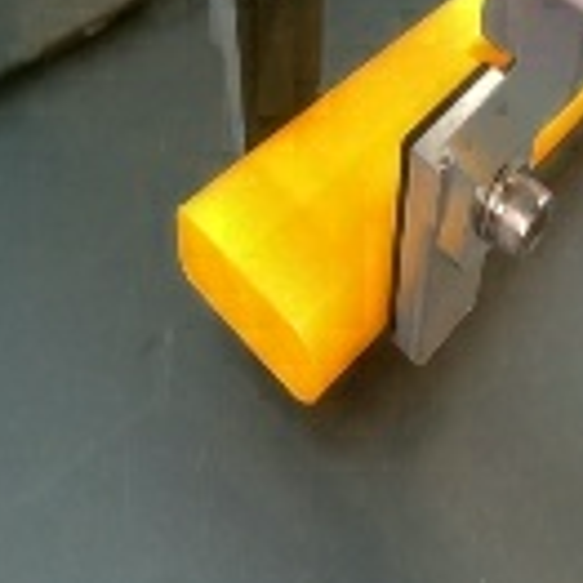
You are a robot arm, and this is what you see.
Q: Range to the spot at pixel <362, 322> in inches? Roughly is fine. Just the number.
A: 5
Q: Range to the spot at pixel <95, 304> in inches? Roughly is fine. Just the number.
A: 7
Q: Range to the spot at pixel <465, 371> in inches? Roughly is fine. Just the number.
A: 6
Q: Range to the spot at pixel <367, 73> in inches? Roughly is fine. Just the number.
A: 6
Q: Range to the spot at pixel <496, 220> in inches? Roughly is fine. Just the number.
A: 4
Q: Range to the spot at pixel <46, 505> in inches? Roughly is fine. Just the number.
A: 5
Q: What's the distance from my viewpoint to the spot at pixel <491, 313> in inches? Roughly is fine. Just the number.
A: 6
